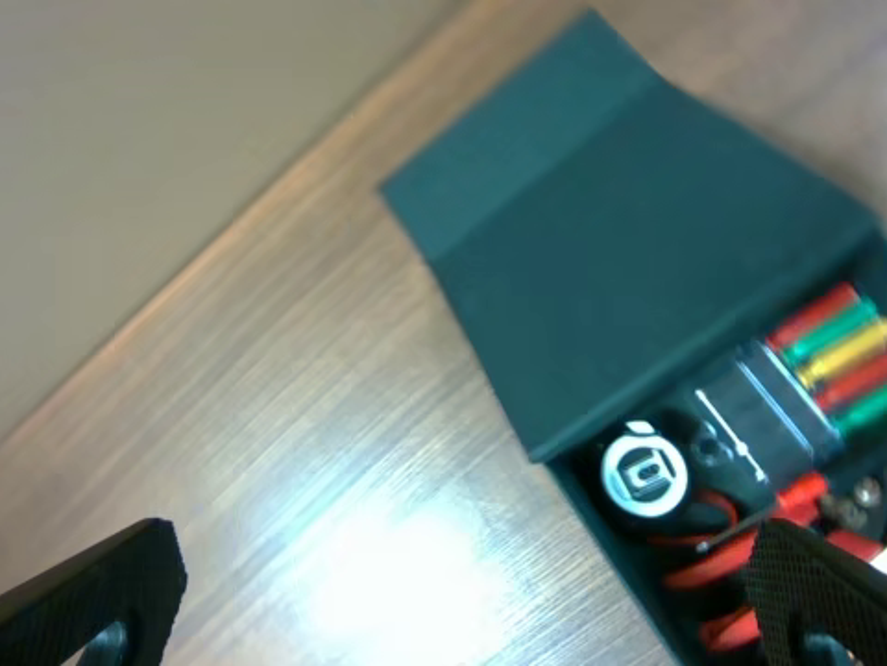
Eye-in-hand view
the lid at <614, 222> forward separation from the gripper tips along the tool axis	27.6 cm
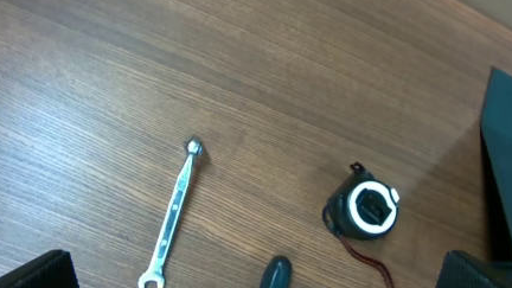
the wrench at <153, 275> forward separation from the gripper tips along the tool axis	15.2 cm
